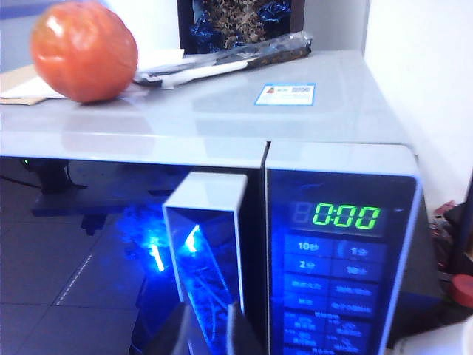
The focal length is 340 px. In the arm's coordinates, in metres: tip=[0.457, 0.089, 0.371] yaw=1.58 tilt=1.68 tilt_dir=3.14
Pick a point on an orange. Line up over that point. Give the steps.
Orange: at (83, 50)
Spot straight below the gripper: (212, 331)
Error right in the picture ≈ -0.102 m
Error up in the picture ≈ 0.184 m
Picture right, in the arm's axes = (cos(yaw), sin(yaw)) = (cos(1.58), sin(1.58)) = (-0.009, 1.000)
Picture up, in the arm's axes = (-sin(yaw), cos(yaw)) = (-1.000, -0.009)
Move = error right × picture right + error up × picture up = -0.102 × (-0.009, 1.000) + 0.184 × (-1.000, -0.009) = (-0.183, -0.104) m
New position = tip + move = (0.457, 0.089) + (-0.183, -0.104) = (0.274, -0.015) m
Length of the move = √((-0.183)² + (-0.104)²) = 0.210 m
Lined up before moving (within 0.02 m)? 0.210 ≥ 0.02, so no
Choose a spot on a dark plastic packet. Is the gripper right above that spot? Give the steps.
Dark plastic packet: at (222, 60)
Spot straight below the gripper: (212, 331)
Error right in the picture ≈ -0.014 m (measured parallel to the ground, though from here the point appears right of the landing spot)
Error up in the picture ≈ 0.322 m
Picture right, in the arm's axes = (cos(yaw), sin(yaw)) = (cos(1.58), sin(1.58)) = (-0.009, 1.000)
Picture up, in the arm's axes = (-sin(yaw), cos(yaw)) = (-1.000, -0.009)
Move = error right × picture right + error up × picture up = -0.014 × (-0.009, 1.000) + 0.322 × (-1.000, -0.009) = (-0.322, -0.017) m
New position = tip + move = (0.457, 0.089) + (-0.322, -0.017) = (0.135, 0.072) m
Length of the move = √((-0.322)² + (-0.017)²) = 0.322 m
Lined up (within 0.02 m)? 0.322 ≥ 0.02, so no
